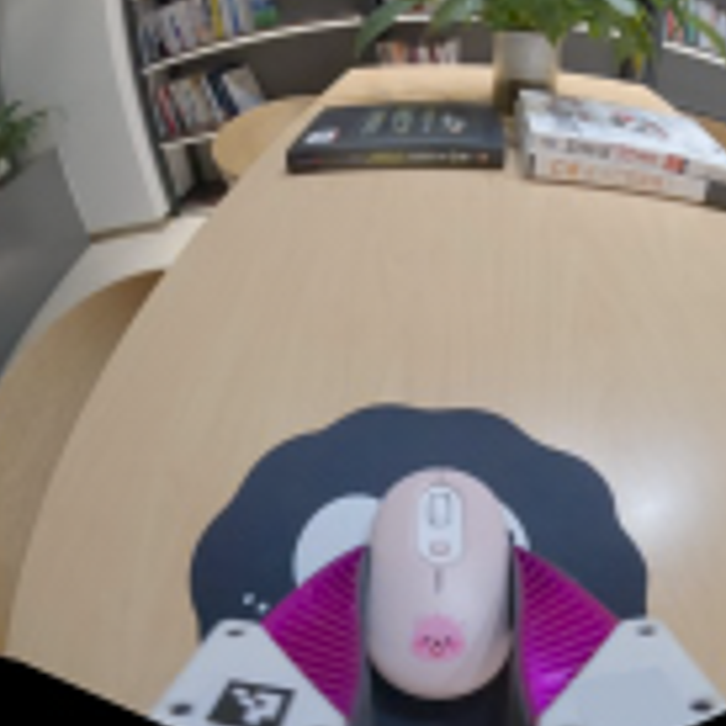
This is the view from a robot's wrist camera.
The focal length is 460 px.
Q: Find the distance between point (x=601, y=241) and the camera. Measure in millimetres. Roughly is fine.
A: 354mm
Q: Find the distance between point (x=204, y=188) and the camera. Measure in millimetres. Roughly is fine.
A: 2393mm
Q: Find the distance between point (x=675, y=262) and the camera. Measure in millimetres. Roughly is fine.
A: 326mm
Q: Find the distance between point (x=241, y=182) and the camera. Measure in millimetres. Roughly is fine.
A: 512mm
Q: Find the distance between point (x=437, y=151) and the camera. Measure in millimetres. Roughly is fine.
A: 455mm
